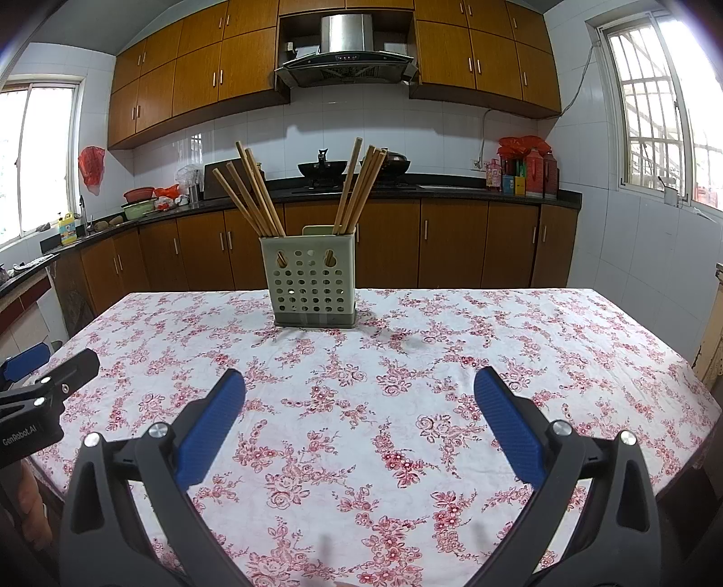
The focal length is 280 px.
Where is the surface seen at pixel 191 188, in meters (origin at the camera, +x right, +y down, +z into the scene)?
(-1.360, -0.860, 1.821)

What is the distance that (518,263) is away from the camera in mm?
1586

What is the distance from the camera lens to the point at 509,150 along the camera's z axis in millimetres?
1670

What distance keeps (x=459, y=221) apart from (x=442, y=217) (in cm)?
11.0

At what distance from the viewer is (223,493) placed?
0.167 m

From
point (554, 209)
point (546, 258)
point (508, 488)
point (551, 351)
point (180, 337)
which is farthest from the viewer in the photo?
point (546, 258)

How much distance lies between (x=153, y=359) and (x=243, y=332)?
0.159 meters

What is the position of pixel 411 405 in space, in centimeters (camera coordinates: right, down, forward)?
(5.3, 11.6, 27.2)

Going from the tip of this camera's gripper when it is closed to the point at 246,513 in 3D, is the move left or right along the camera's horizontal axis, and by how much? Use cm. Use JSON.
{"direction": "left", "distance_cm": 9.1}

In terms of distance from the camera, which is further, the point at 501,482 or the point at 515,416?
the point at 501,482

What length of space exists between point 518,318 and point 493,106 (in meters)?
2.034

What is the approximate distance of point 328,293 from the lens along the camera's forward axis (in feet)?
1.325

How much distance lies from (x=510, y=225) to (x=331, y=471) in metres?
1.701

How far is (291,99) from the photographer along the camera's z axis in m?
1.671

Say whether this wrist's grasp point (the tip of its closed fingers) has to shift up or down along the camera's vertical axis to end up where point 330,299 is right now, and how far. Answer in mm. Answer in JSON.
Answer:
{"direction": "up", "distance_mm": 29}

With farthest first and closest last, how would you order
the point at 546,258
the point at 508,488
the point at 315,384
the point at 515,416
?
the point at 546,258 > the point at 315,384 > the point at 508,488 > the point at 515,416

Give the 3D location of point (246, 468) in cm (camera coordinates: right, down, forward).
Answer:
(-10.0, 15.3, 19.5)

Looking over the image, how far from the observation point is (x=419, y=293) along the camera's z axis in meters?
0.530

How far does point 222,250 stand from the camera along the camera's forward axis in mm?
1548

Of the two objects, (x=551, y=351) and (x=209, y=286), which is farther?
(x=209, y=286)

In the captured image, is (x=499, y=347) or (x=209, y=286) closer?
(x=499, y=347)

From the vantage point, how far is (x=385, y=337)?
0.397 m

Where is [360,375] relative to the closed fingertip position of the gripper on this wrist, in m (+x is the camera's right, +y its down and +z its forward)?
(-0.001, 0.059, 0.190)

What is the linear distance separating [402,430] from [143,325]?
498mm

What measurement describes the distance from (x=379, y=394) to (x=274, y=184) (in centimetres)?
198.6

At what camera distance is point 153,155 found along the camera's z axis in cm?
176.7

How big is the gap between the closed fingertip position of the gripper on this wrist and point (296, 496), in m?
0.144
